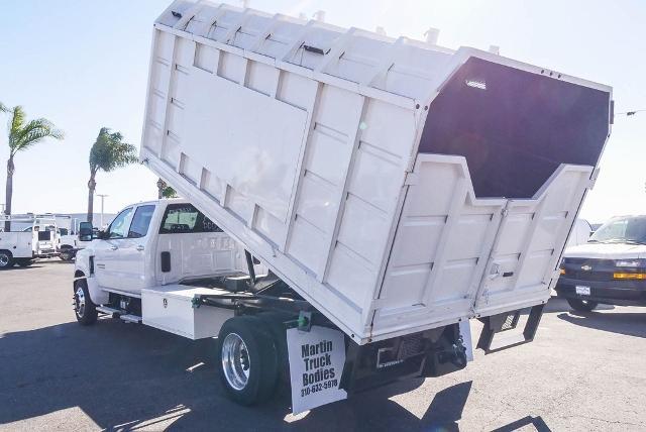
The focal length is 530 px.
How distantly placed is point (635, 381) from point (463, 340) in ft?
8.09

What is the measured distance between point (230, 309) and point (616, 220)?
8.55m

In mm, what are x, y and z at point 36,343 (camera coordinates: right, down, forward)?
(-4171, 1861, 7754)

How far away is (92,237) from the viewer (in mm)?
8469

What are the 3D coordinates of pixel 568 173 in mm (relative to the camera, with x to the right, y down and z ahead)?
(2258, -394, 4887)

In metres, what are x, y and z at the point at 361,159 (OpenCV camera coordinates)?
(0.28, -0.41, 3.85)

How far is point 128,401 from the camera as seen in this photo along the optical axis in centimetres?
525

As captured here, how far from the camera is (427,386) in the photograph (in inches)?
228

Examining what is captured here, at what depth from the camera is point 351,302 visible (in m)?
3.94

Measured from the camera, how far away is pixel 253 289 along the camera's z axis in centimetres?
586

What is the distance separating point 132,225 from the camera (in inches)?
307

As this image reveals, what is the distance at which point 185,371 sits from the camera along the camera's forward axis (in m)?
6.25

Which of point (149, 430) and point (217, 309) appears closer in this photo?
point (149, 430)

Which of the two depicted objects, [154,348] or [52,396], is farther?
[154,348]

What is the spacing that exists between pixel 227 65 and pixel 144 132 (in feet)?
6.26

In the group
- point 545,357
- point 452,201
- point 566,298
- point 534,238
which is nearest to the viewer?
point 452,201

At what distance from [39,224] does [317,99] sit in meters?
23.0

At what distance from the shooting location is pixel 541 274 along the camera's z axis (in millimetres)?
5328

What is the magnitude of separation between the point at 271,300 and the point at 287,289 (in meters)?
0.50

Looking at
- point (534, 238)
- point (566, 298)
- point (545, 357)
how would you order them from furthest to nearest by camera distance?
point (566, 298)
point (545, 357)
point (534, 238)

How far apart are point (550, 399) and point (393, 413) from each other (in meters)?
1.74

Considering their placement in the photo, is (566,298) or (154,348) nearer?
(154,348)

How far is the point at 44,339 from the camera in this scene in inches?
316
